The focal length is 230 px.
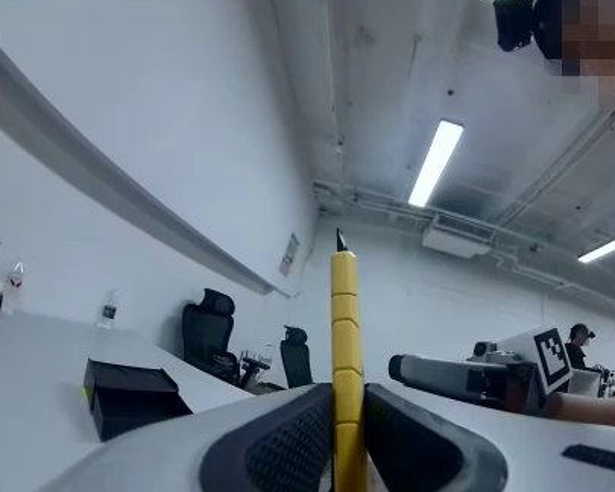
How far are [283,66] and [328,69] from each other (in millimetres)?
440

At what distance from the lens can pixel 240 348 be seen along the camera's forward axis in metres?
2.615

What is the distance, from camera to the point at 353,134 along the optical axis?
101.29 inches

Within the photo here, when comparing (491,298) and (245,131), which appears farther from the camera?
(491,298)

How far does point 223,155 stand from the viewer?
153.1 cm

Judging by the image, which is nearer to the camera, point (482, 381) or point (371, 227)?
point (482, 381)

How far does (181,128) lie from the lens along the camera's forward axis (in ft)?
3.702

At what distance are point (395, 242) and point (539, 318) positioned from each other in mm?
3091

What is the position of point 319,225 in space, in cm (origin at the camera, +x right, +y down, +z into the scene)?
(21.0, -36.7, 408.5)

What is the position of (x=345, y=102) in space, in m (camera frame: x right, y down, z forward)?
(0.341, -1.455, 2.134)

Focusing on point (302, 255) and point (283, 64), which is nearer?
point (283, 64)

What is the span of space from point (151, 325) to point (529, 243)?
485.0 centimetres

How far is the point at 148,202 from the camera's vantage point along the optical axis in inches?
47.35

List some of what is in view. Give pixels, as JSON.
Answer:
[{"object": "utility knife", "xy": [343, 343]}]

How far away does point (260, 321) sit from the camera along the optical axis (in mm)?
3023

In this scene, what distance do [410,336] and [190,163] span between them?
3.468 m

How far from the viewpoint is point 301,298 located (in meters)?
3.670

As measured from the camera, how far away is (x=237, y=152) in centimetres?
165.4
